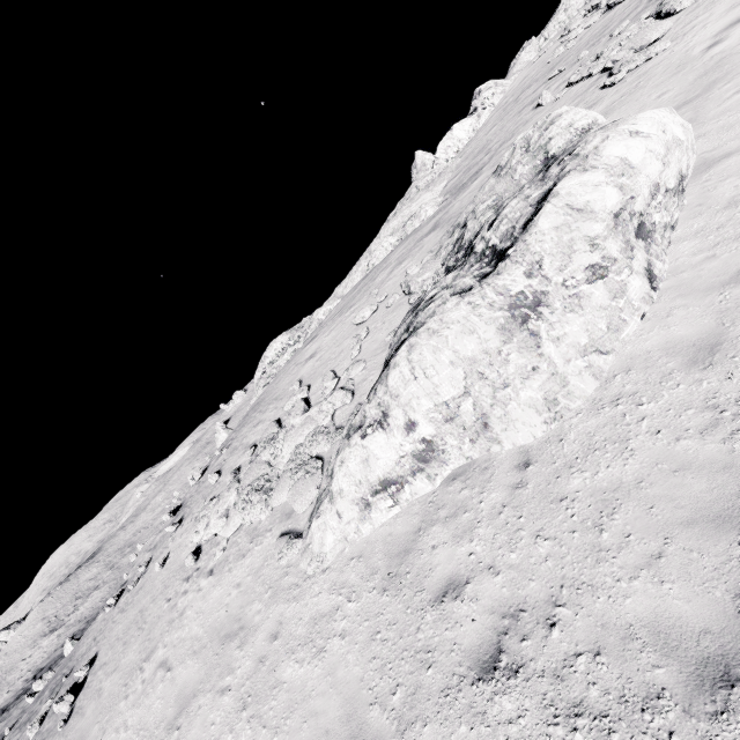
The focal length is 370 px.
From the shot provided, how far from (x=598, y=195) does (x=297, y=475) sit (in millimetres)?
9217

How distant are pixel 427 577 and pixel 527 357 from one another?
13.4 feet

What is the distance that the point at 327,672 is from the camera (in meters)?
5.95

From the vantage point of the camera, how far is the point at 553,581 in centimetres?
470

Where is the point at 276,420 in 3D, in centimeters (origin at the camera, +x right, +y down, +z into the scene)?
(-382, 206, 1519)

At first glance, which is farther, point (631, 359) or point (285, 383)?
point (285, 383)

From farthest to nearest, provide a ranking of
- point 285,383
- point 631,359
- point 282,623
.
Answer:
point 285,383, point 282,623, point 631,359

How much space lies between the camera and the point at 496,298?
7.07 metres

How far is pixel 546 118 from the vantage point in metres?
12.4

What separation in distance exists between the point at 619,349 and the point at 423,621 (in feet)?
18.2

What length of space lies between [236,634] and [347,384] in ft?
23.2

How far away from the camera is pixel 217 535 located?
1180 centimetres

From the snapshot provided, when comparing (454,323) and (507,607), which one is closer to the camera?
(507,607)

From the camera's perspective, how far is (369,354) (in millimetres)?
12938

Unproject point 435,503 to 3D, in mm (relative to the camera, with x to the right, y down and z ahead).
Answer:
(1208, 2470, 6844)

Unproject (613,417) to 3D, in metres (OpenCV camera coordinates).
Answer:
(3.77, 0.74, 5.73)

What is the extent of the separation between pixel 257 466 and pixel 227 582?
352 centimetres

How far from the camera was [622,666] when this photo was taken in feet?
12.2

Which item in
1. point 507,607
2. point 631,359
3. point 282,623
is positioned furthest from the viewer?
point 282,623

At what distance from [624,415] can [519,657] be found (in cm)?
365

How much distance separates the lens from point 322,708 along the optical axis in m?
5.57

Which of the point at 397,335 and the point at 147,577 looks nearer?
the point at 397,335

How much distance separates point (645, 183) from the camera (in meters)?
6.49
